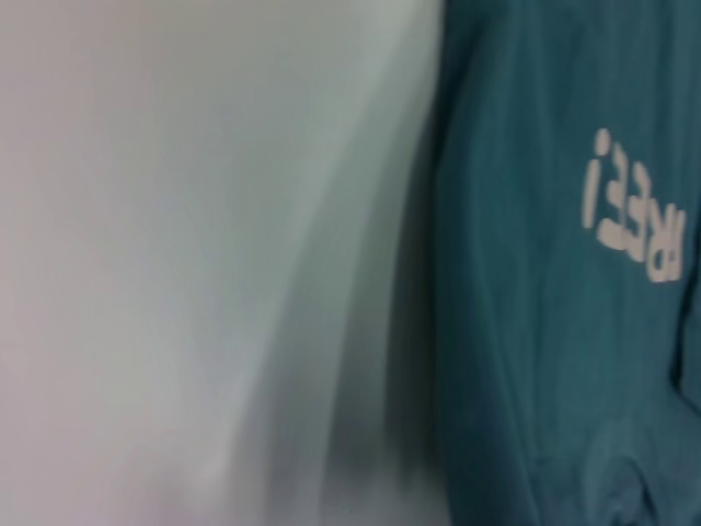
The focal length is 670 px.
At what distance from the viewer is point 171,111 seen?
15.7 cm

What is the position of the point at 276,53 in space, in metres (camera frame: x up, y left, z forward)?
(0.058, 0.018, 0.181)

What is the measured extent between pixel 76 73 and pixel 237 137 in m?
0.04

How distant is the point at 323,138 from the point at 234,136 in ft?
0.11

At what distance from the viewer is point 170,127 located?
0.516 feet

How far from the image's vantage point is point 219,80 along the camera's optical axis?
0.550 feet

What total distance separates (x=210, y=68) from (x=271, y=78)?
0.066 ft

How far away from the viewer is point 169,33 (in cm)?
15.6

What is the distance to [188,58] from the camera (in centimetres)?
16.0

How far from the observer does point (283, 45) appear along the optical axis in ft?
0.60

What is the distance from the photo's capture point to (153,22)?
6.02 inches

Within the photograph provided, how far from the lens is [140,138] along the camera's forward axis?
0.497ft

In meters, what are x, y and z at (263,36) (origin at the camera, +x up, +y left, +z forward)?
(0.061, 0.021, 0.176)

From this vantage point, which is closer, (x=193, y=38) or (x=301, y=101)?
(x=193, y=38)

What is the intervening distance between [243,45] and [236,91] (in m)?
0.01

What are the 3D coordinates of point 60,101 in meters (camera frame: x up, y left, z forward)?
(0.034, 0.058, 0.137)

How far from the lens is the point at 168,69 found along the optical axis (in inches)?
6.14

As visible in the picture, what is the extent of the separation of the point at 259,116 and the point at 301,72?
0.02 meters

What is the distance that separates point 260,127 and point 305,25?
0.112ft
